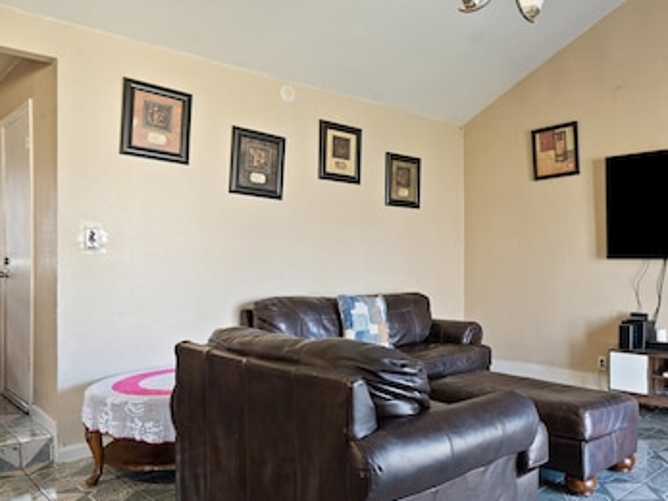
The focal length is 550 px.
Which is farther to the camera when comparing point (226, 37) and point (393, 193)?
point (393, 193)

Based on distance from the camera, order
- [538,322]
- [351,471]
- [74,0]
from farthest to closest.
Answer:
1. [538,322]
2. [74,0]
3. [351,471]

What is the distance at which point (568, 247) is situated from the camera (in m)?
4.79

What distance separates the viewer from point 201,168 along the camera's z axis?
13.7 ft

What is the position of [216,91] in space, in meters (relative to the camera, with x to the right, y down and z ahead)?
(-0.80, -1.14, 4.24)

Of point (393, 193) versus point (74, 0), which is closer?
point (74, 0)

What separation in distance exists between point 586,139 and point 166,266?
11.8 ft

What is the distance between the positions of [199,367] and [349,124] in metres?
3.10

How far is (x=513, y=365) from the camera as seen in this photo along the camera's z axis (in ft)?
17.3

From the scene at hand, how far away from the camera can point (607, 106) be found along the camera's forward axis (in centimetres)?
450

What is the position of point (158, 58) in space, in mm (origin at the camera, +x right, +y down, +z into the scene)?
(-1115, -1271, 3992)

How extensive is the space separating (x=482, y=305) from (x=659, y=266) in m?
1.93

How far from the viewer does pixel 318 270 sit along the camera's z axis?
477cm

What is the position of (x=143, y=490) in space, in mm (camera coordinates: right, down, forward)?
(-953, 1251, 3095)

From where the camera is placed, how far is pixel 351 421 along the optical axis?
164 cm

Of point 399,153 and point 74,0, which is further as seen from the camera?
point 399,153

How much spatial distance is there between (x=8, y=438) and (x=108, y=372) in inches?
23.2

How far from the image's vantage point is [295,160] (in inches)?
183

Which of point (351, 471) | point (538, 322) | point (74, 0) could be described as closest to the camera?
point (351, 471)

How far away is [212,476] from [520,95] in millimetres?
4483

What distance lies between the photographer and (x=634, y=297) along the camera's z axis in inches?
168

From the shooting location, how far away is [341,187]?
4.93 meters

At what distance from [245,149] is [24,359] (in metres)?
2.10
